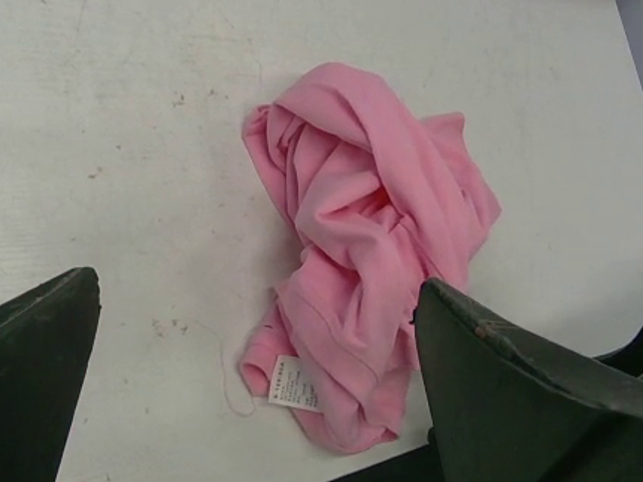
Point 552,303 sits 558 mm from the camera.
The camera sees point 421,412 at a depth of 448 mm.
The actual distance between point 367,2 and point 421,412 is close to 343 mm.
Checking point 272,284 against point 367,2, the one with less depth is point 272,284.
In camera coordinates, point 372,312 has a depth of 333 mm.
